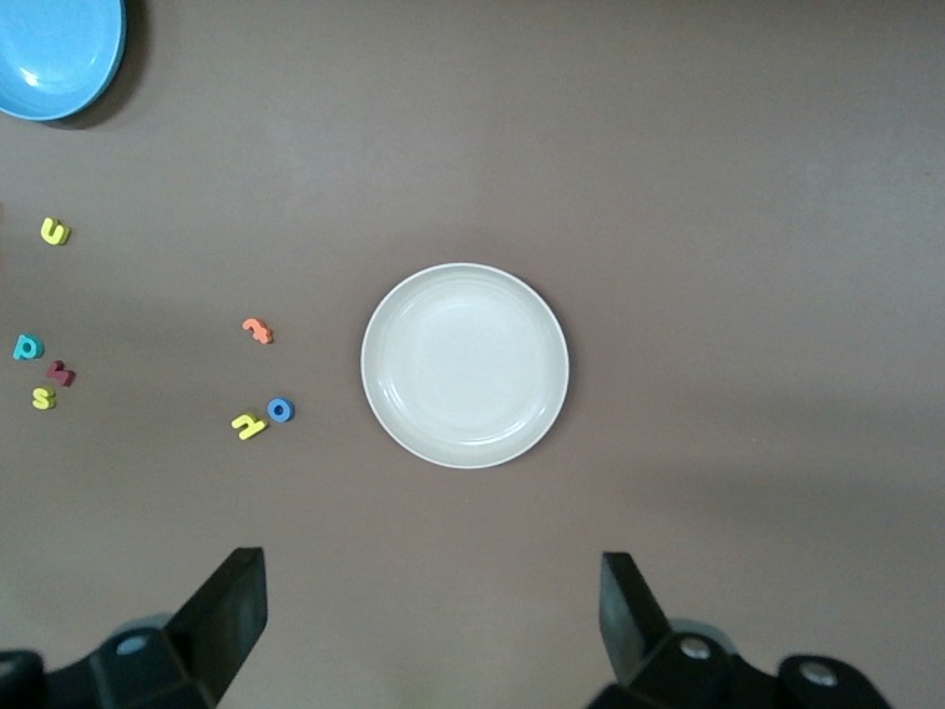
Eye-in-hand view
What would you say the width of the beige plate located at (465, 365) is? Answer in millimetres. Approximately 200 millimetres.
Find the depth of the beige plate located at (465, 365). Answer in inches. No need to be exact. 22 inches.
